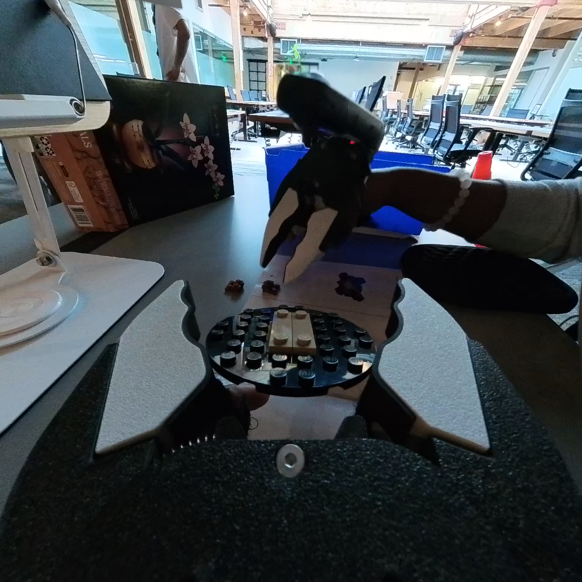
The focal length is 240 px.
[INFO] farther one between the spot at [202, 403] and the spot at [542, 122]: spot at [542, 122]
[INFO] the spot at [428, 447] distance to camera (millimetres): 58
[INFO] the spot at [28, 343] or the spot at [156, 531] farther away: spot at [28, 343]
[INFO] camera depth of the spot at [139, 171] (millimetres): 378
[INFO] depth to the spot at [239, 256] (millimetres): 339
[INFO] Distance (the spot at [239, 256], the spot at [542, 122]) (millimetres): 5187
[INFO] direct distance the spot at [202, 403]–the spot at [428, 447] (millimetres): 59
